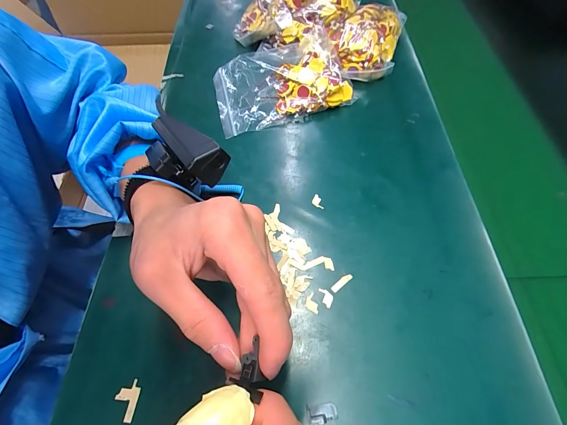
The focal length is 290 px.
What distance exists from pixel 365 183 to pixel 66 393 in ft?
1.04

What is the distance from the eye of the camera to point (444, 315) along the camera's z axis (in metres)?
0.24

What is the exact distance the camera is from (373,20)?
39.1 cm

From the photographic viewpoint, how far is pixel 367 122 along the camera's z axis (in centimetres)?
35.4

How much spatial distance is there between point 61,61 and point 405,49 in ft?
1.35

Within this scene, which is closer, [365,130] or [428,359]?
[428,359]

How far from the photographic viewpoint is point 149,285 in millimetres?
151

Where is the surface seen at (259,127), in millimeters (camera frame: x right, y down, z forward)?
(-29, -104, 354)

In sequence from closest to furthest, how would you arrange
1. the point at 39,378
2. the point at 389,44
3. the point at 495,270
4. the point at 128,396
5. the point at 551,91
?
the point at 128,396, the point at 495,270, the point at 39,378, the point at 389,44, the point at 551,91

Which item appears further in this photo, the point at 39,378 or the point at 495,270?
the point at 39,378

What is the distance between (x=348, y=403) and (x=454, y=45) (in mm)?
624

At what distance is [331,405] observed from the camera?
0.21 meters

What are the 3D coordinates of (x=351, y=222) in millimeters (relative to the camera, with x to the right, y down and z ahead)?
(67, 10, 286)

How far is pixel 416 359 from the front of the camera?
22.5 centimetres

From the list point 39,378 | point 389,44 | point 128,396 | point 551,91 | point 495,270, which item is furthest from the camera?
point 551,91

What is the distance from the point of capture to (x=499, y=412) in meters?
0.20

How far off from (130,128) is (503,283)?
13.44 inches

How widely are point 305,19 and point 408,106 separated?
0.612ft

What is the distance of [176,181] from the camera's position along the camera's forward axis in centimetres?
22.1

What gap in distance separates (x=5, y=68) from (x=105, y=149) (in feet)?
0.28

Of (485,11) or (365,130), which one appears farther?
(485,11)

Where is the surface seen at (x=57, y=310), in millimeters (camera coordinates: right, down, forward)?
(-261, 114, 336)

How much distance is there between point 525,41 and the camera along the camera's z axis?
54.9 cm
